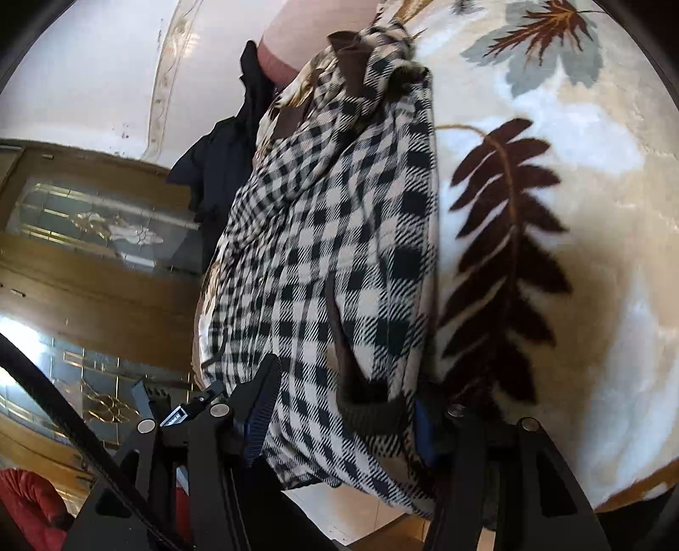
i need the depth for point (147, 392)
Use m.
~0.303 m
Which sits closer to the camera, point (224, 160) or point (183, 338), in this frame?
point (224, 160)
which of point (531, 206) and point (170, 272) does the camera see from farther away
point (170, 272)
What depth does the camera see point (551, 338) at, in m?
~0.063 m
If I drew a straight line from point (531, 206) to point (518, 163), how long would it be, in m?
~0.023 m
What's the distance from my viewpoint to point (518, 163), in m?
~0.081 m
